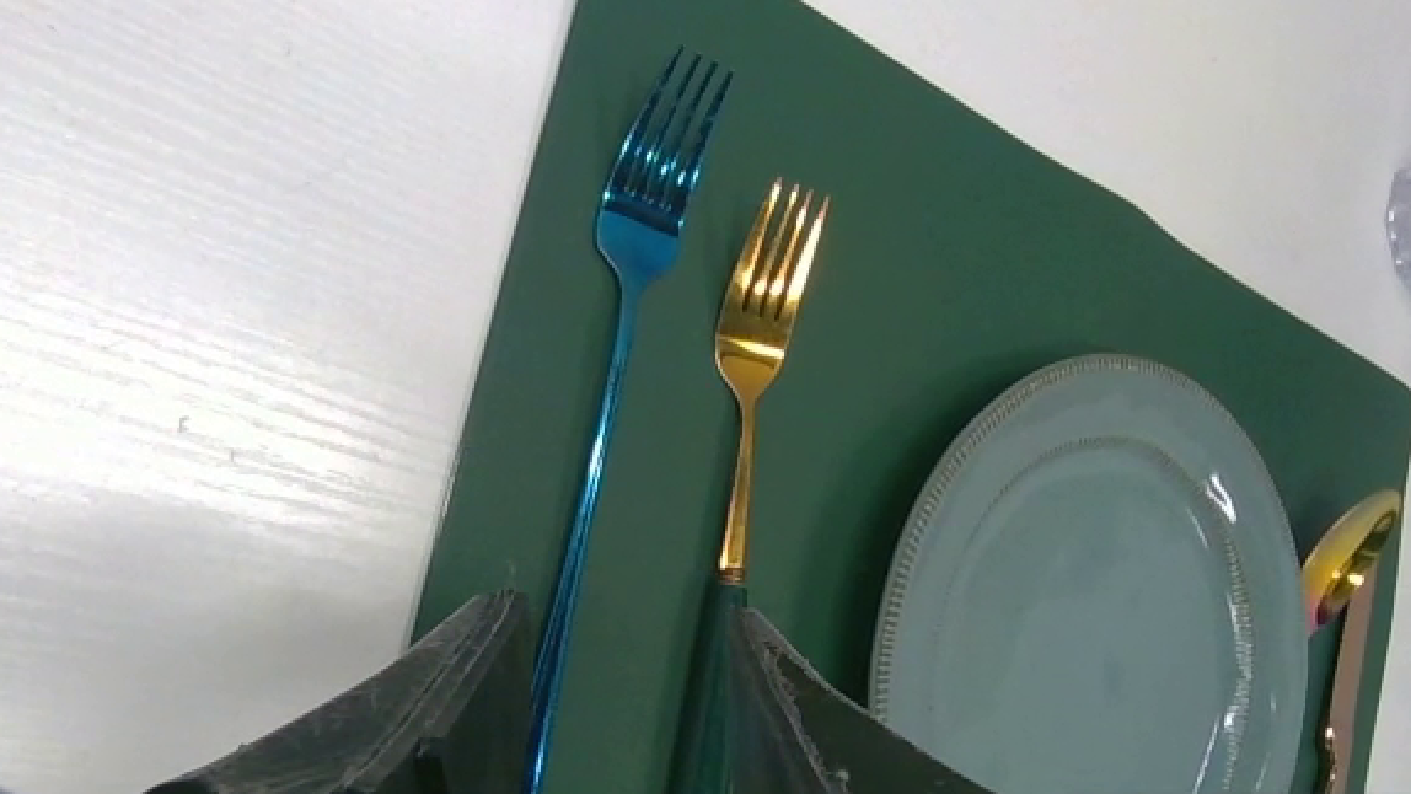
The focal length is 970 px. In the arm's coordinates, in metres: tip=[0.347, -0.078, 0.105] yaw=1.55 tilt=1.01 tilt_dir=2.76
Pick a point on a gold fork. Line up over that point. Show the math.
Gold fork: pixel (770, 279)
Where the gripper would land: (451, 589)
Offset right in the image ≈ 0.089 m
Offset up in the image ≈ 0.086 m
Image right, in the arm's axes = (cos(yaw), sin(yaw)) = (cos(1.55), sin(1.55)) = (0.021, 1.000)
Image up, in the arm's axes = (-sin(yaw), cos(yaw)) = (-1.000, 0.021)
Move = offset right × image right + offset up × image up = 0.089 × (0.021, 1.000) + 0.086 × (-1.000, 0.021) = (-0.084, 0.091) m
New position = tip + move = (0.347, -0.078) + (-0.084, 0.091) = (0.263, 0.013) m
Distance to move = √((-0.084)² + 0.091²) = 0.124 m
Lined up already (within 0.02 m)? 0.124 ≥ 0.02, so no
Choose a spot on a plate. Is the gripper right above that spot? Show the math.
Plate: pixel (1092, 635)
Where the gripper would land: (451, 589)
Offset right in the image ≈ 0.229 m
Offset up in the image ≈ -0.021 m
Image right, in the arm's axes = (cos(yaw), sin(yaw)) = (cos(1.55), sin(1.55)) = (0.021, 1.000)
Image up, in the arm's axes = (-sin(yaw), cos(yaw)) = (-1.000, 0.021)
Move = offset right × image right + offset up × image up = 0.229 × (0.021, 1.000) + (-0.021) × (-1.000, 0.021) = (0.026, 0.229) m
New position = tip + move = (0.347, -0.078) + (0.026, 0.229) = (0.373, 0.151) m
Distance to move = √(0.026² + 0.229²) = 0.230 m
Lined up (within 0.02 m)? 0.230 ≥ 0.02, so no
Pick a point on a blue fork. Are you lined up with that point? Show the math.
Blue fork: pixel (655, 175)
Where the gripper would land: (451, 589)
Offset right in the image ≈ 0.052 m
Offset up in the image ≈ 0.109 m
Image right, in the arm's axes = (cos(yaw), sin(yaw)) = (cos(1.55), sin(1.55)) = (0.021, 1.000)
Image up, in the arm's axes = (-sin(yaw), cos(yaw)) = (-1.000, 0.021)
Move = offset right × image right + offset up × image up = 0.052 × (0.021, 1.000) + 0.109 × (-1.000, 0.021) = (-0.108, 0.054) m
New position = tip + move = (0.347, -0.078) + (-0.108, 0.054) = (0.239, -0.024) m
Distance to move = √((-0.108)² + 0.054²) = 0.121 m
Lined up (within 0.02 m)? 0.121 ≥ 0.02, so no
